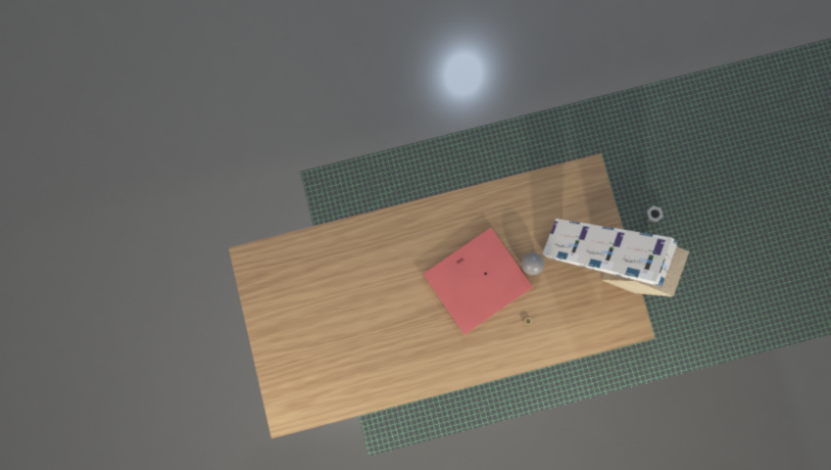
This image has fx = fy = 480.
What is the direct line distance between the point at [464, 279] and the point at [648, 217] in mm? 348
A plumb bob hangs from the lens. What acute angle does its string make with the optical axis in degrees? 5
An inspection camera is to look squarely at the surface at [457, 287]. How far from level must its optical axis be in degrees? 90
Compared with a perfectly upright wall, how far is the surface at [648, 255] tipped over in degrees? 37
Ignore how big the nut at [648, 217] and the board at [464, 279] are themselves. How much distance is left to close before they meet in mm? 241
